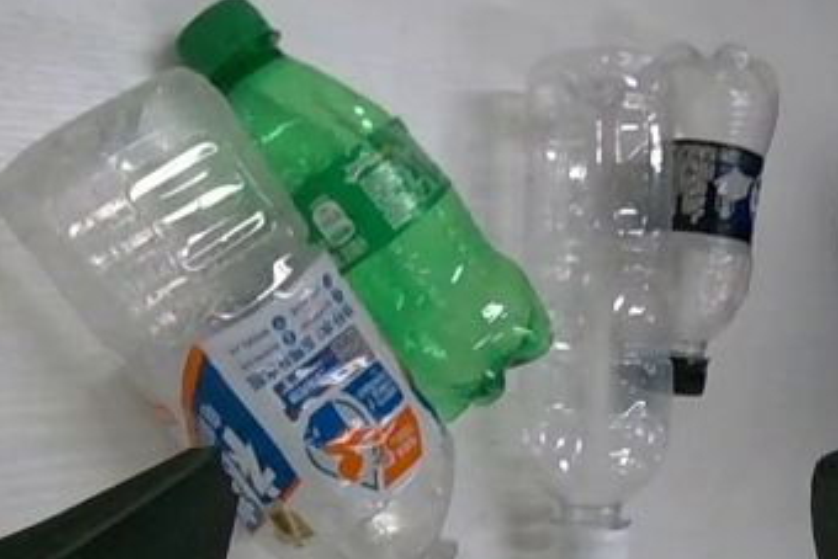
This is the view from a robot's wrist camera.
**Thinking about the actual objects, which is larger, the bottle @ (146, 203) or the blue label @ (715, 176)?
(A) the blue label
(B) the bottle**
B

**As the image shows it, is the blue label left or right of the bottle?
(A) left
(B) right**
B

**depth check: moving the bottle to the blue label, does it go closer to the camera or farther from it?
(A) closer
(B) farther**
B

